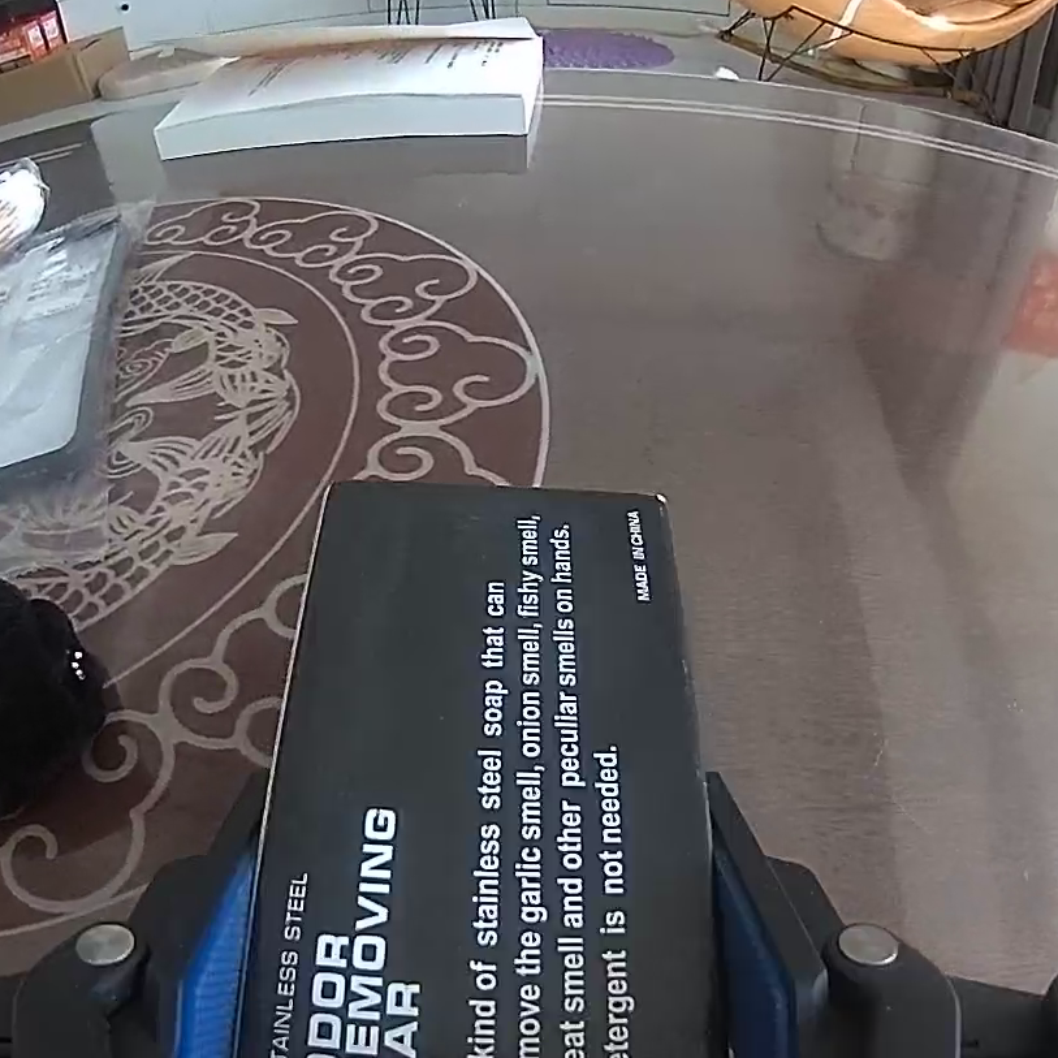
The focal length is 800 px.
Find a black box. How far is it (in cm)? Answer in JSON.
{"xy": [483, 961], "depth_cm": 8.3}
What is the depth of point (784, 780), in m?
0.15
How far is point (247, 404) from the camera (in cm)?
23.4
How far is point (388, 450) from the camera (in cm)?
21.7
